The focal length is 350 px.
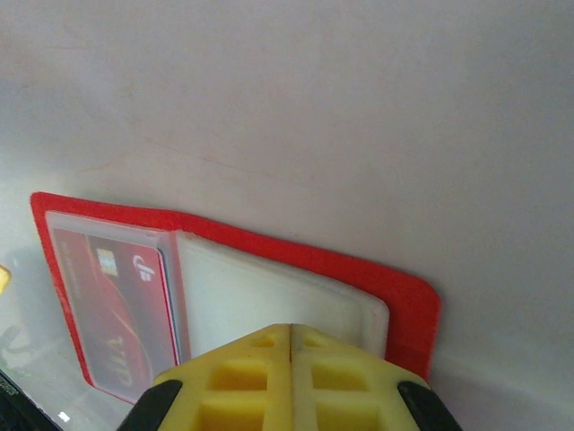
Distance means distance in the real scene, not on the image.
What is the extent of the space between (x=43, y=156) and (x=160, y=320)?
0.322ft

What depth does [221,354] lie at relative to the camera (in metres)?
0.074

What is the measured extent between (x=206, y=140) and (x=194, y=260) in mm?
40

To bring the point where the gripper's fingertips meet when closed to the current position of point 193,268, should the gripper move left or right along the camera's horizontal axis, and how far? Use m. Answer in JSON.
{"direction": "left", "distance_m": 0.033}

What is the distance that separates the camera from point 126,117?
0.123 meters

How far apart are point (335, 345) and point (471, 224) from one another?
0.130 ft

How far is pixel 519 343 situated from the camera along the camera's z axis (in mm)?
78

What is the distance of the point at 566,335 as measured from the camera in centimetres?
7.2

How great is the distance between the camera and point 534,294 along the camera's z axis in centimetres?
7.3

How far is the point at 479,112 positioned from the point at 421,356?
0.061m

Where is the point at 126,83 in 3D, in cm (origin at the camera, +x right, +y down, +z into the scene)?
(-5.3, -4.5, 11.8)

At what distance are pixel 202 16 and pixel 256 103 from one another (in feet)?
0.091

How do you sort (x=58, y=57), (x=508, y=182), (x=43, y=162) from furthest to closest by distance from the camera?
(x=43, y=162) > (x=58, y=57) > (x=508, y=182)

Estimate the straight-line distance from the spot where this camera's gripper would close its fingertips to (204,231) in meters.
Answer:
0.047

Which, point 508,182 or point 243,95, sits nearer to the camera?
point 508,182

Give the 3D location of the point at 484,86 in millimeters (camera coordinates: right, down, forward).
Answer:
(38, -24, 66)

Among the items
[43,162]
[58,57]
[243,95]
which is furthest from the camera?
[43,162]

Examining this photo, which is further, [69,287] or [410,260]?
[69,287]

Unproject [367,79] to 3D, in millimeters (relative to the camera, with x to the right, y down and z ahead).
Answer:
(18, -30, 77)

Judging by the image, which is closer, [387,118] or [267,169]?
[387,118]

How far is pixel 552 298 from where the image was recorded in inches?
2.81

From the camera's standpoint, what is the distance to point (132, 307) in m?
0.139

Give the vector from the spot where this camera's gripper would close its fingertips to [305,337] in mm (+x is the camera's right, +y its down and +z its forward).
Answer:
(3, -5, -11)

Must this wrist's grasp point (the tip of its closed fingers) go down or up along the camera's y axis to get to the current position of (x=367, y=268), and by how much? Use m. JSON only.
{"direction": "up", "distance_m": 0.020}

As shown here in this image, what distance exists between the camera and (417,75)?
0.071 m

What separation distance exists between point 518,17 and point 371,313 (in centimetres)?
6.9

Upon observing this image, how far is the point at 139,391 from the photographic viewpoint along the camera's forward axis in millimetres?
160
